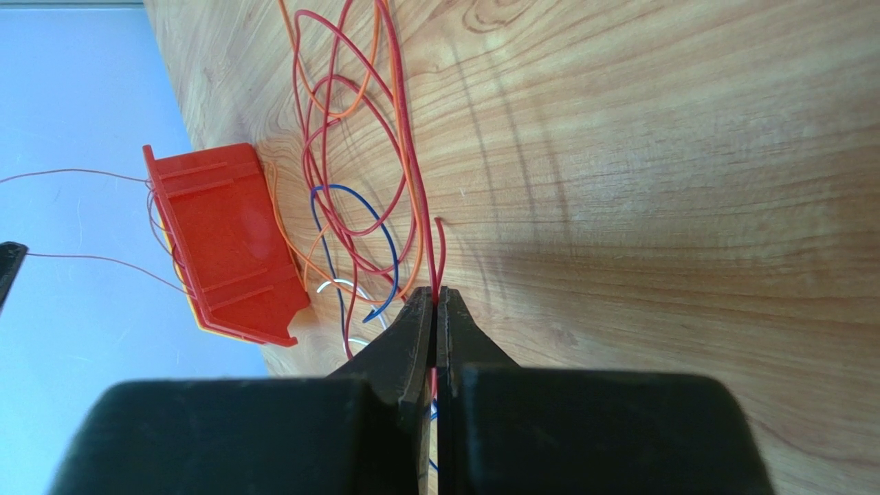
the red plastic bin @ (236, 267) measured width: 8 centimeters
